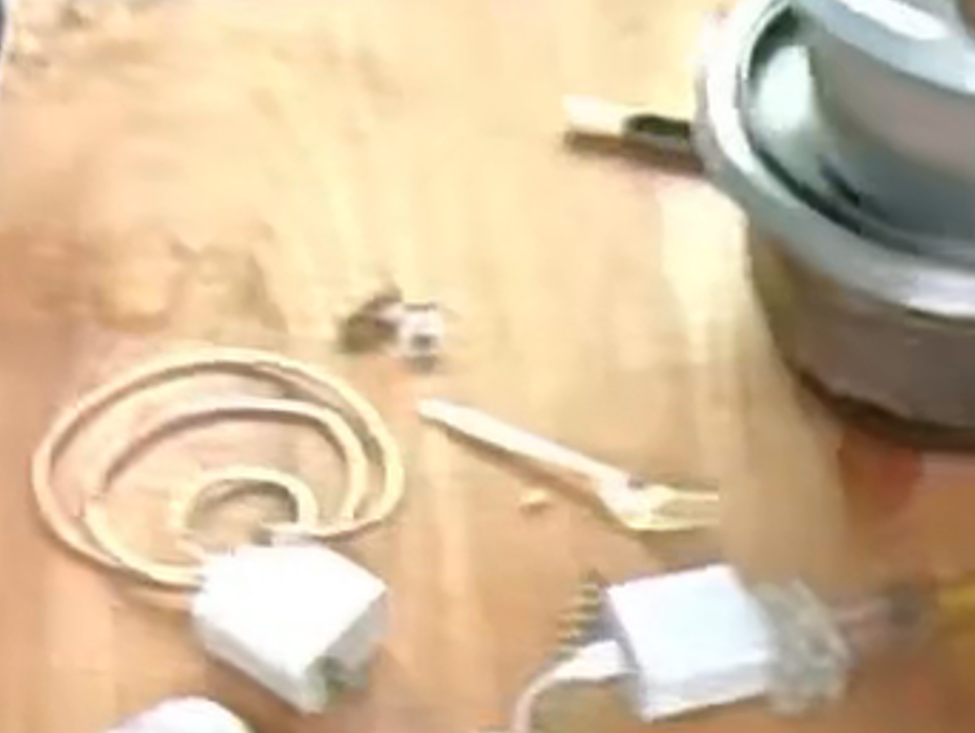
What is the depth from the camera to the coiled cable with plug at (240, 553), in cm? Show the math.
Edges: (55, 416), (376, 655)
Real size parallel to the image plane ≈ 16.6 cm
Size in pixels = √((376 − 55)² + (655 − 416)²) = 400 px
Focal length ≈ 2130 px
Distance from the camera = focal length × real size ÷ size in pixels = 2130 × 16.6 ÷ 400 = 88.4 cm
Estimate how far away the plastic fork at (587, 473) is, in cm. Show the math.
Edges: (421, 418), (717, 525)
Real size parallel to the image plane ≈ 13.3 cm
Size in pixels = √((717 − 421)² + (525 − 418)²) = 315 px
Distance from the camera = focal length × real size ÷ size in pixels = 2130 × 13.3 ÷ 315 = 89.9 cm
